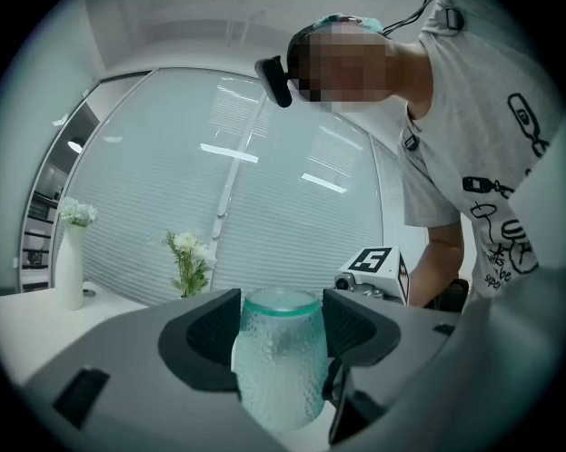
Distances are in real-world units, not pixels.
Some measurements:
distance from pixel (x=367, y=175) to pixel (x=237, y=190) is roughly 100.8 centimeters
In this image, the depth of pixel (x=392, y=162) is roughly 126.7 centimeters.
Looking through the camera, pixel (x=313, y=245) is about 70.6 centimeters away.
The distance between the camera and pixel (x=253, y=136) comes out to 67.8 centimeters.
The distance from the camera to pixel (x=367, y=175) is 98.5 centimeters.
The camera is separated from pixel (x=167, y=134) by 50.5 centimeters.
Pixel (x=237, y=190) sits 60.6 centimeters from the camera.
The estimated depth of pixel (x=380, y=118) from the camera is 143.8 centimeters.
